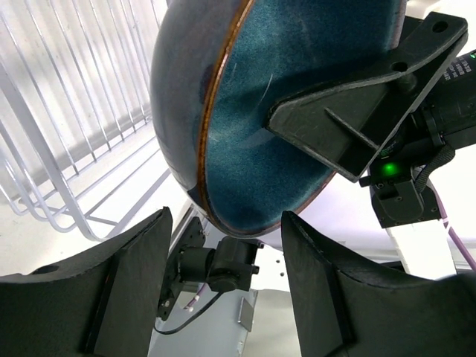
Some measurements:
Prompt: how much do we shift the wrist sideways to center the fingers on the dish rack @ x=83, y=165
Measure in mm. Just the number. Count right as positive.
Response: -180

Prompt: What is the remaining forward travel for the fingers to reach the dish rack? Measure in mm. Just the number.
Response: 150

